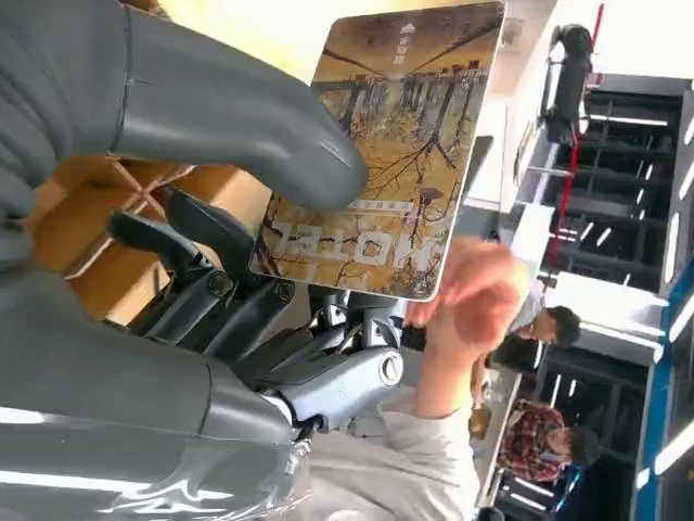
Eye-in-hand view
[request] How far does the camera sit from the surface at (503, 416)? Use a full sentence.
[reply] The surface at (503, 416) appears at a camera distance of 2.721 m.
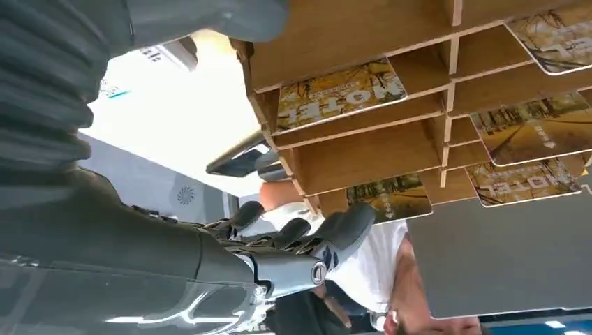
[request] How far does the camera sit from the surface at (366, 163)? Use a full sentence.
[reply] The surface at (366, 163) appears at a camera distance of 0.231 m.
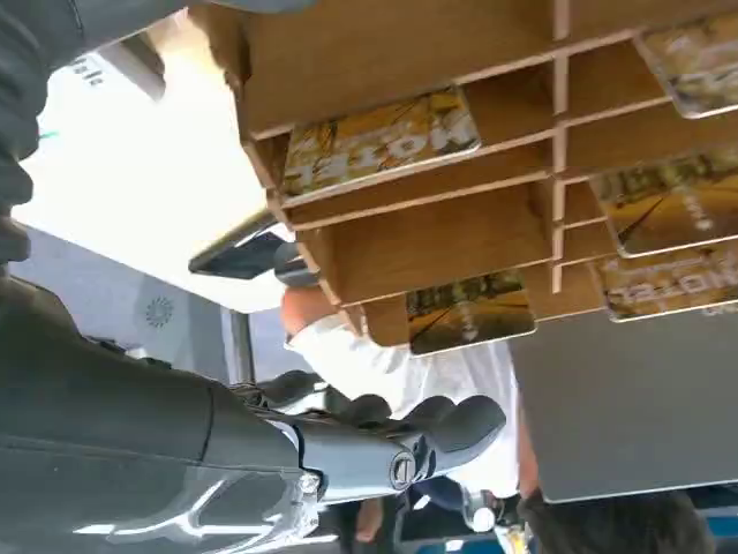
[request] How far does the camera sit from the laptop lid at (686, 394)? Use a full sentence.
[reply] The laptop lid at (686, 394) appears at a camera distance of 0.363 m.
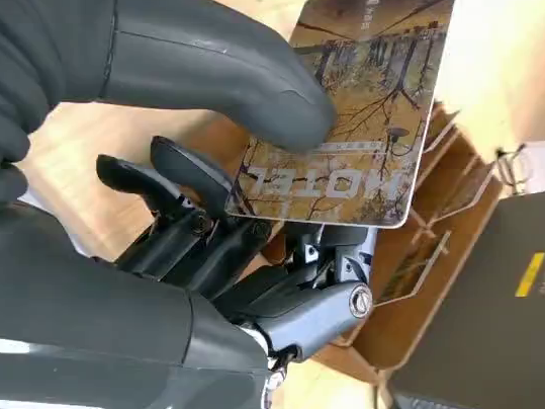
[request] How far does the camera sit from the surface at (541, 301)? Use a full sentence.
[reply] The surface at (541, 301) appears at a camera distance of 0.423 m.
